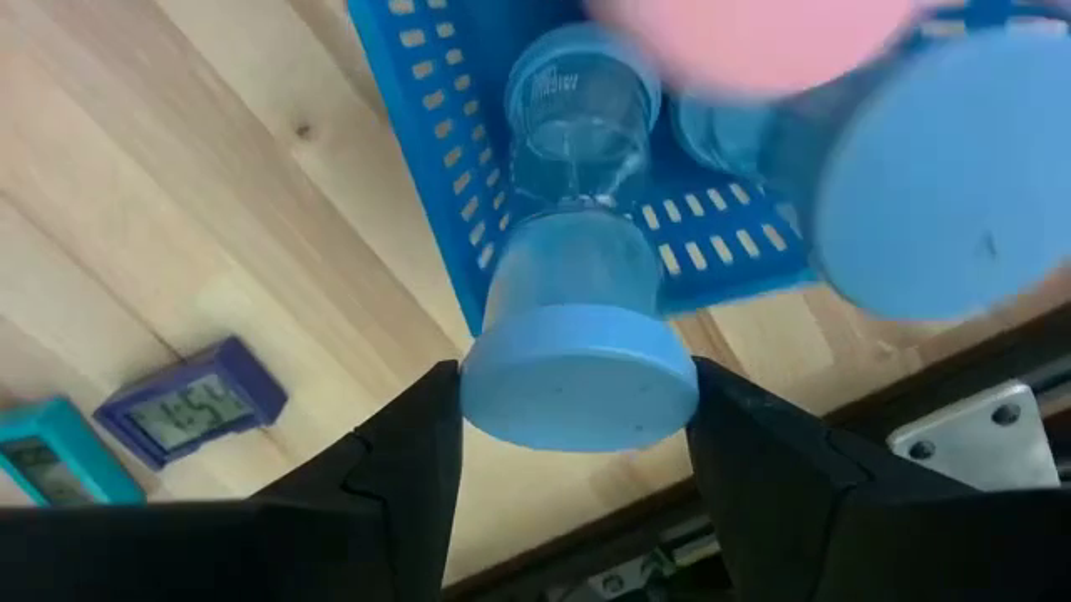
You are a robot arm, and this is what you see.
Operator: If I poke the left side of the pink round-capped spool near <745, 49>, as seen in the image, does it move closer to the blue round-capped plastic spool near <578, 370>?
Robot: No
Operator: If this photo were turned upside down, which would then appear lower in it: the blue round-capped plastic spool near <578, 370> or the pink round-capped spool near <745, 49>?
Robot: The pink round-capped spool
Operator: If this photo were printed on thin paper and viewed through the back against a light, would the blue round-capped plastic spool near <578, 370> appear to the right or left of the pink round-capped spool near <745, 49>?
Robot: Right
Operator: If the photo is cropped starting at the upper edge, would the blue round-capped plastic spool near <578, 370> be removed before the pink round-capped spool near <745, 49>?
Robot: No
